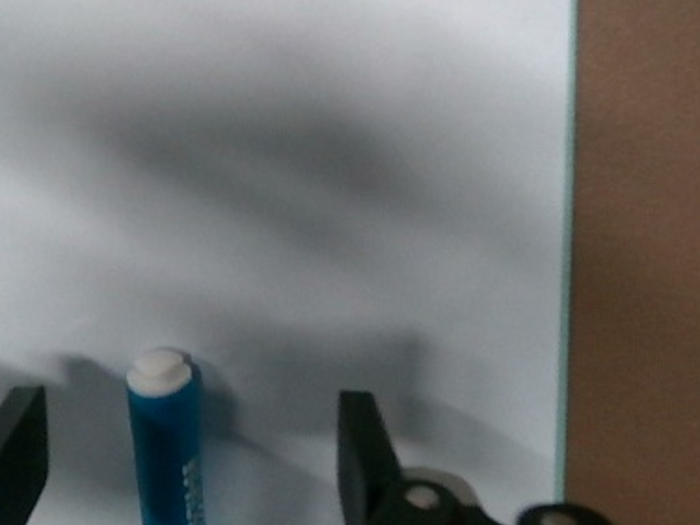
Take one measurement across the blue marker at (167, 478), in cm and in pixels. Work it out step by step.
True size ~ 1.5 cm
Endpoints: (137, 480), (200, 476)
Size in pixels = sqrt((200 - 137)**2 + (480 - 476)**2) = 63 px
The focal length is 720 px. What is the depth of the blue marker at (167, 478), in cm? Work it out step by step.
Depth = focal length * true size / size in pixels = 720 * 1.5 / 63 = 17.1 cm
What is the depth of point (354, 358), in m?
0.172
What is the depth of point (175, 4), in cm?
16.0
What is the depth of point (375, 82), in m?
0.160
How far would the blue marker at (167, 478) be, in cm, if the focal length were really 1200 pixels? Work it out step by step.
Depth = focal length * true size / size in pixels = 1200 * 1.5 / 63 = 28.6 cm
